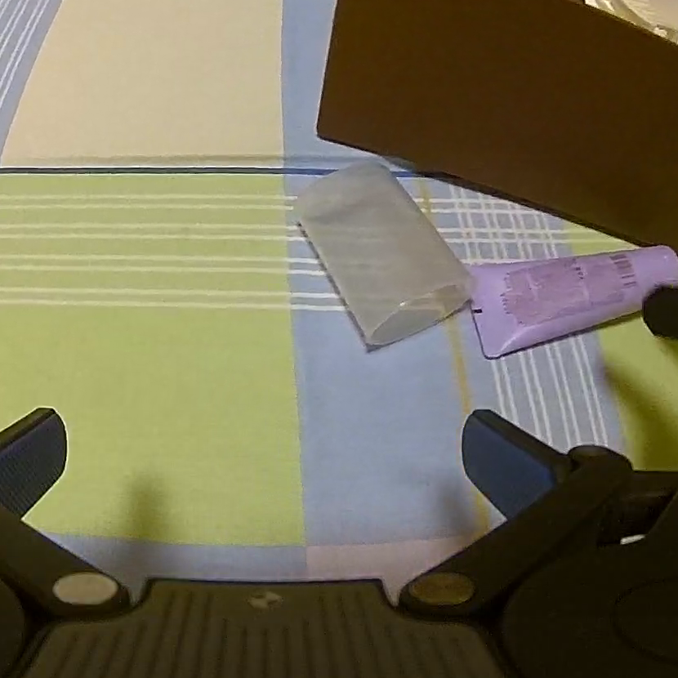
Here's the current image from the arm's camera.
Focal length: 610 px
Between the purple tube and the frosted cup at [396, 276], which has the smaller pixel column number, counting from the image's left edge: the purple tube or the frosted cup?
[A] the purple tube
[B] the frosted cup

B

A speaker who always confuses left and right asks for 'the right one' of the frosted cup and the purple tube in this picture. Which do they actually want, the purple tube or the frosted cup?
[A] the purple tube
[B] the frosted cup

B

